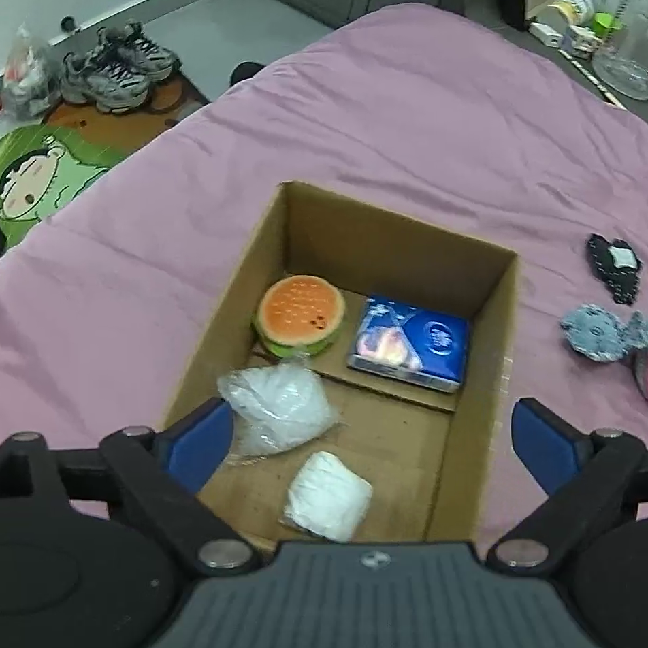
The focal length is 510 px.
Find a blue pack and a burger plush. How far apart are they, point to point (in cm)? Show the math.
Blue pack: pixel (412, 343), depth ≈ 31.9 cm
Burger plush: pixel (299, 316), depth ≈ 30.6 cm
Offset across the image ≈ 7.1 cm
Depth offset = 31.9 − 30.6 = 1.3 cm
Straight-line distance = √(offset across the image² + depth offset²) = √(7.1² + 1.3²) = 7.2 cm
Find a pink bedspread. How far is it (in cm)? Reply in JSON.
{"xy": [414, 124], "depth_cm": 47.3}
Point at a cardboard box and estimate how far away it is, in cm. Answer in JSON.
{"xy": [499, 321], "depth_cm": 28.1}
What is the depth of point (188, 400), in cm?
23.0
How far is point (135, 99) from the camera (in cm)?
98.7
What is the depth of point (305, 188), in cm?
29.6
